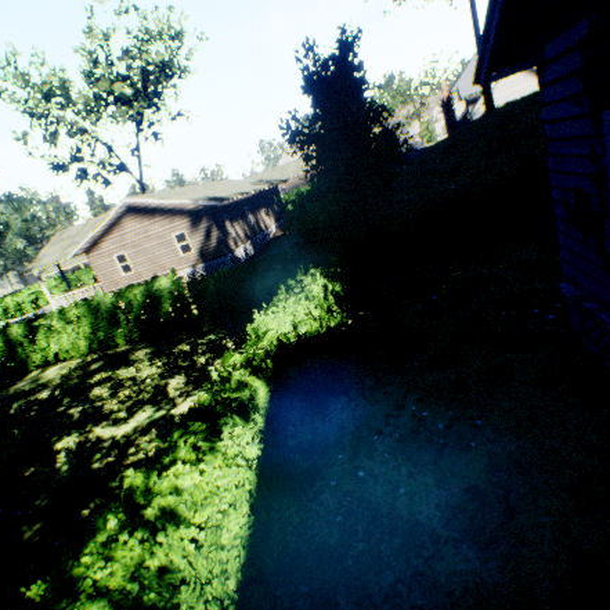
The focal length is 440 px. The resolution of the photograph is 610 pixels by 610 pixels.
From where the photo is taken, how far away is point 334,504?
5.63 meters

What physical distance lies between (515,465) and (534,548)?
124cm

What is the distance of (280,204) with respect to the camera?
47.6 metres

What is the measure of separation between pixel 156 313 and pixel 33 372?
755 cm

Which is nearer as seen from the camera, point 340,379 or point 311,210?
point 340,379

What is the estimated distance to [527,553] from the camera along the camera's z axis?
13.6 ft

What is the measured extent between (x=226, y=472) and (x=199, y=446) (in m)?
0.54

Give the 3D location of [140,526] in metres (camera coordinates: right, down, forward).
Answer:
(-1.40, 1.88, 3.58)

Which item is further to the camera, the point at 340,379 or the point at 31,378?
the point at 31,378

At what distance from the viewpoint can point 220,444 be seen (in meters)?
4.30

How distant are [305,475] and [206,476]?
235cm

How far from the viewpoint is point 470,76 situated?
6059cm

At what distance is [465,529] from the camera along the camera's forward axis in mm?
4634

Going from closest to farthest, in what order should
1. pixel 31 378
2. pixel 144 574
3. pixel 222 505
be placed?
pixel 144 574 < pixel 222 505 < pixel 31 378

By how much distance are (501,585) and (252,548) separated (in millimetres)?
2336

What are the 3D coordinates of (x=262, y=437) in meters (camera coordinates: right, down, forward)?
(-0.52, 1.61, 5.21)

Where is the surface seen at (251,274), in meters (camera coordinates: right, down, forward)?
(-2.08, -1.12, 17.01)

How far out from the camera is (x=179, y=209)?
30002 millimetres

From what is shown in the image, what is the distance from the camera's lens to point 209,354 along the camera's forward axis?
13.6m

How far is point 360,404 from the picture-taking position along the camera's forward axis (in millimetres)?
7875

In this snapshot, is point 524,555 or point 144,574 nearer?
point 144,574

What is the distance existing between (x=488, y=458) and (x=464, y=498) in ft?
2.51

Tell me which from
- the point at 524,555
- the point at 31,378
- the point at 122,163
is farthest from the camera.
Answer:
the point at 122,163
